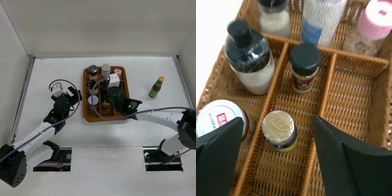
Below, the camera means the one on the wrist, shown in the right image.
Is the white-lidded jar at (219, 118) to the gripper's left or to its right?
I'd say left.
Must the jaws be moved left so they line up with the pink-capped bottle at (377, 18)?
no
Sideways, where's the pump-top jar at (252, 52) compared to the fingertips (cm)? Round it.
Something like 3 centimeters left.
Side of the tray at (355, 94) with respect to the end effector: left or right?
From what I can see, right.
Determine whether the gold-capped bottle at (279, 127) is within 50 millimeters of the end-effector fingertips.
yes
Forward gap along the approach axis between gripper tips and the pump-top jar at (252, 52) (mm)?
The pump-top jar at (252, 52): 91 millimeters.
